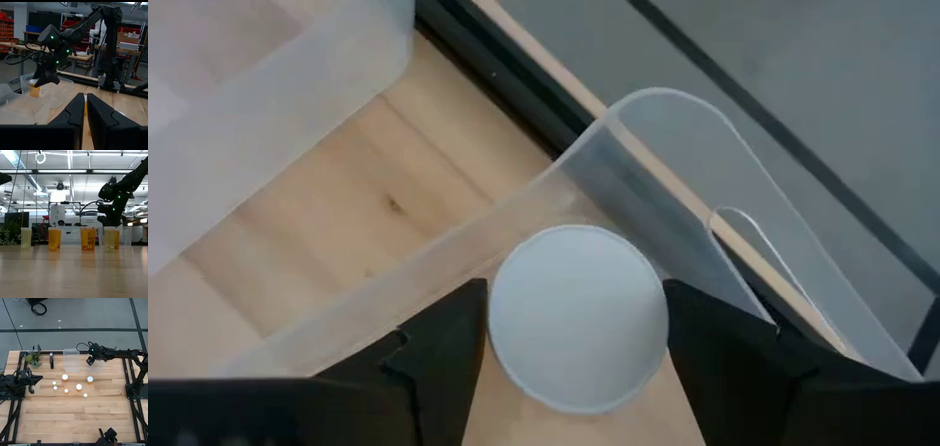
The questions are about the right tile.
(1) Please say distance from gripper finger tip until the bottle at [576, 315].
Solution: 12 mm
